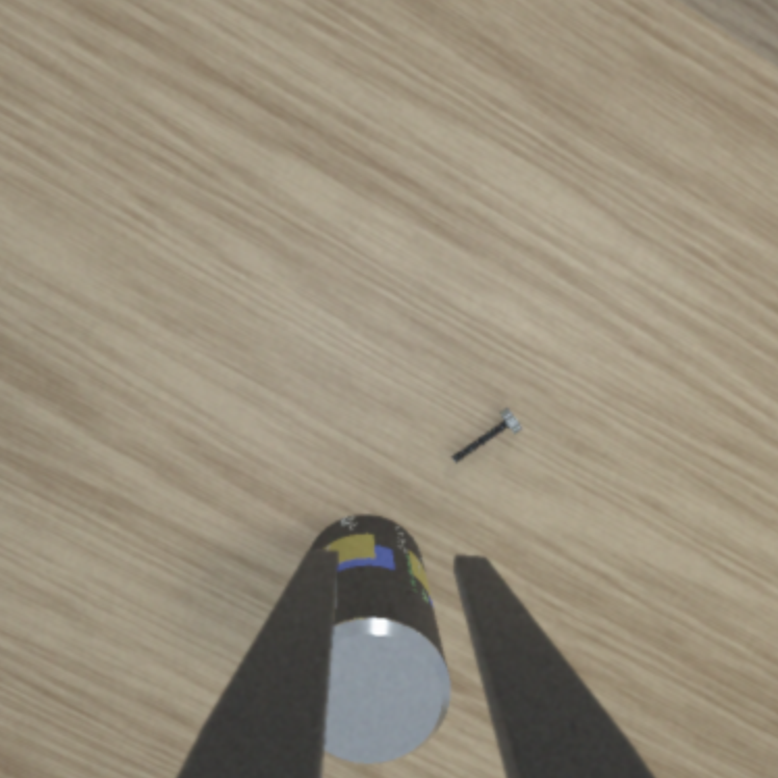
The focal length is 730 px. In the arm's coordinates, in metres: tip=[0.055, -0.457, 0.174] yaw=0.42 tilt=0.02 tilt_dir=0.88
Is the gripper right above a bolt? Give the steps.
Bolt: pixel (489, 435)
Going straight down, the gripper lands at: (369, 375)
Gap right in the picture ≈ 0.065 m
Gap up in the picture ≈ -0.029 m
Picture right, in the arm's axes = (cos(yaw), sin(yaw)) = (cos(0.42), sin(0.42)) = (0.913, 0.408)
Picture up, in the arm's axes = (-sin(yaw), cos(yaw)) = (-0.408, 0.913)
Move = gap right × picture right + gap up × picture up = 0.065 × (0.913, 0.408) + (-0.029) × (-0.408, 0.913) = (0.071, 0.000) m
Target = tip + move = (0.055, -0.457) + (0.071, 0.000) = (0.126, -0.457) m
Length of the move = √(0.071² + 0.000²) = 0.071 m
Lined up (within 0.02 m)? 0.071 ≥ 0.02, so no
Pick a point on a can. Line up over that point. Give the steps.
Can: pixel (381, 645)
Going straight down, the gripper lands at: (369, 375)
Gap right in the picture ≈ 0.005 m
Gap up in the picture ≈ -0.085 m
Picture right, in the arm's axes = (cos(yaw), sin(yaw)) = (cos(0.42), sin(0.42)) = (0.913, 0.408)
Picture up, in the arm's axes = (-sin(yaw), cos(yaw)) = (-0.408, 0.913)
Move = gap right × picture right + gap up × picture up = 0.005 × (0.913, 0.408) + (-0.085) × (-0.408, 0.913) = (0.039, -0.076) m
Target = tip + move = (0.055, -0.457) + (0.039, -0.076) = (0.094, -0.533) m
Length of the move = √(0.039² + (-0.076)²) = 0.085 m
Lined up already (within 0.02 m)? 0.085 ≥ 0.02, so no
